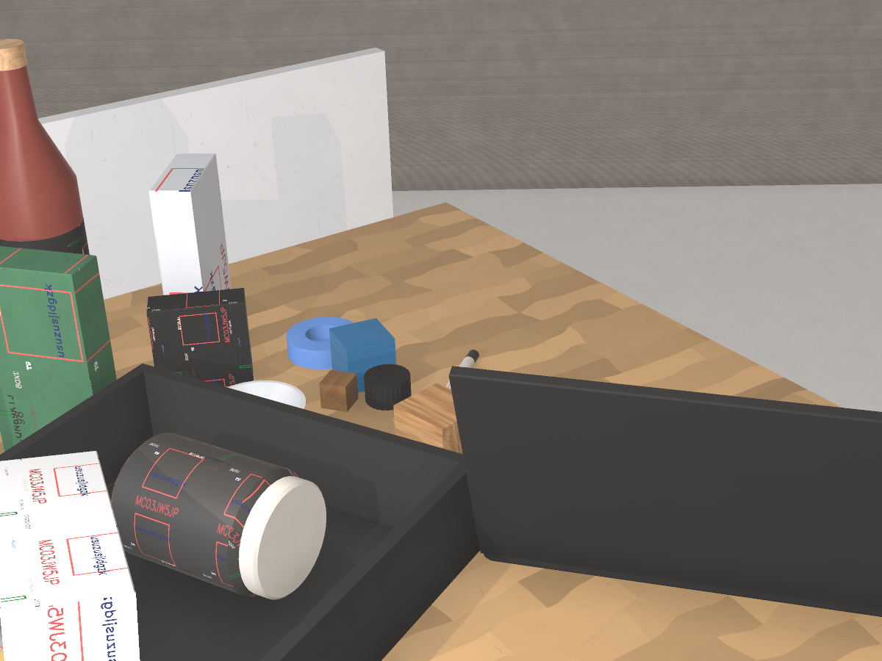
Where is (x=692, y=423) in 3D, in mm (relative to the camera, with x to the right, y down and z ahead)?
(145, 53, 775)

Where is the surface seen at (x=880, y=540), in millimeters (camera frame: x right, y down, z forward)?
(265, 126, 812)

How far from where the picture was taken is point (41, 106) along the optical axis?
13.153 feet

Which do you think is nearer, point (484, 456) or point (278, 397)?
point (484, 456)

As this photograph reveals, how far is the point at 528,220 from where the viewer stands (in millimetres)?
3846

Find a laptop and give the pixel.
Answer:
[675,487]

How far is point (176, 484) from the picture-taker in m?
0.884

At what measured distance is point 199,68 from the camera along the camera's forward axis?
393.5 centimetres

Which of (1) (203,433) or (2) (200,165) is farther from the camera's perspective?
(2) (200,165)

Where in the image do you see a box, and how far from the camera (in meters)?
[202,336], 1.142 meters

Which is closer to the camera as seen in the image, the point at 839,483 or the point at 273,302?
the point at 839,483

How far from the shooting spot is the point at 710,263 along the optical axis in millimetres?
3550

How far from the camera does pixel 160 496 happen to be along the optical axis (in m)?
0.885

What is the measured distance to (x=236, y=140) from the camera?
59.29 inches

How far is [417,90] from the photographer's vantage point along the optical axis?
3.939 m

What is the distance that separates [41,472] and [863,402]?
2.373 metres

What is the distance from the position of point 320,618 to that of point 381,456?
19.4 cm

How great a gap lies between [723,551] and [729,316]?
247.7cm

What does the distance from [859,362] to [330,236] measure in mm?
1927
